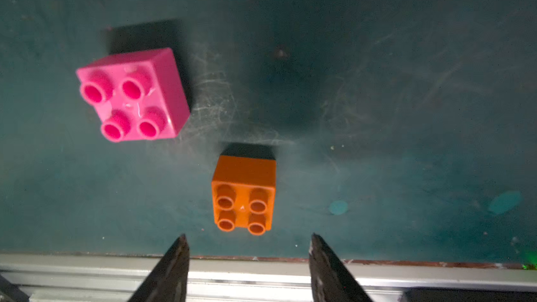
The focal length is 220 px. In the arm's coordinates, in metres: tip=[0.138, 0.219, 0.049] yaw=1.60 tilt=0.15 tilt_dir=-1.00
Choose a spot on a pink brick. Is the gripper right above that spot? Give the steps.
Pink brick: pixel (131, 84)
Going straight down, the gripper lands at: (249, 211)
Error right in the picture: about -0.047 m
Error up in the picture: about 0.063 m
Picture right, in the arm's axes = (cos(yaw), sin(yaw)) = (cos(1.60), sin(1.60)) = (-0.029, 1.000)
Picture up, in the arm's axes = (-sin(yaw), cos(yaw)) = (-1.000, -0.029)
Move = error right * picture right + error up * picture up = -0.047 * (-0.029, 1.000) + 0.063 * (-1.000, -0.029) = (-0.062, -0.049) m
Goal = tip + move = (0.138, 0.219) + (-0.062, -0.049) = (0.076, 0.170) m
Length of the move = sqrt((-0.062)^2 + (-0.049)^2) = 0.079 m
Lined up (within 0.02 m)? 0.079 >= 0.02, so no
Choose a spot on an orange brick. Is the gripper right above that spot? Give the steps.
Orange brick: pixel (243, 183)
Going straight down, the gripper lands at: (249, 211)
Error right in the picture: about -0.004 m
Error up in the picture: about 0.017 m
Picture right, in the arm's axes = (cos(yaw), sin(yaw)) = (cos(1.60), sin(1.60)) = (-0.029, 1.000)
Picture up, in the arm's axes = (-sin(yaw), cos(yaw)) = (-1.000, -0.029)
Move = error right * picture right + error up * picture up = -0.004 * (-0.029, 1.000) + 0.017 * (-1.000, -0.029) = (-0.017, -0.004) m
Goal = tip + move = (0.138, 0.219) + (-0.017, -0.004) = (0.121, 0.215) m
Length of the move = sqrt((-0.017)^2 + (-0.004)^2) = 0.017 m
Lined up (within 0.02 m)? 0.017 < 0.02, so yes
